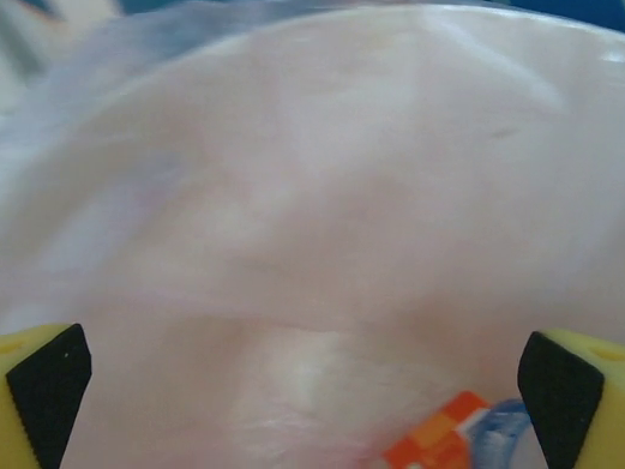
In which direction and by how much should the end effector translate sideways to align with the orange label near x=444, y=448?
Right 8.8 cm

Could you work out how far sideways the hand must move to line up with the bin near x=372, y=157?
Right 3.0 cm

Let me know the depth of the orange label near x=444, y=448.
28.8 cm

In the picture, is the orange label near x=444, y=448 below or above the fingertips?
Below

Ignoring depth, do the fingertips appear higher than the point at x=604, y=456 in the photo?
Yes

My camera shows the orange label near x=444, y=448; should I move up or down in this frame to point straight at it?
Down

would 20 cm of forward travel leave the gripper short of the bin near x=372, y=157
No

